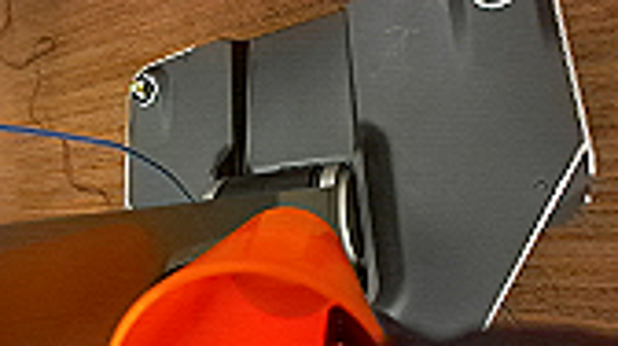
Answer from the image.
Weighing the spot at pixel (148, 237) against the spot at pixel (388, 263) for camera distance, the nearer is the spot at pixel (148, 237).
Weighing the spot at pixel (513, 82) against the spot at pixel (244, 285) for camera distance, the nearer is the spot at pixel (244, 285).
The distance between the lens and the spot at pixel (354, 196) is 361 millimetres.
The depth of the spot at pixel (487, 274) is 344 millimetres.
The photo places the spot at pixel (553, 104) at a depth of 344 millimetres.
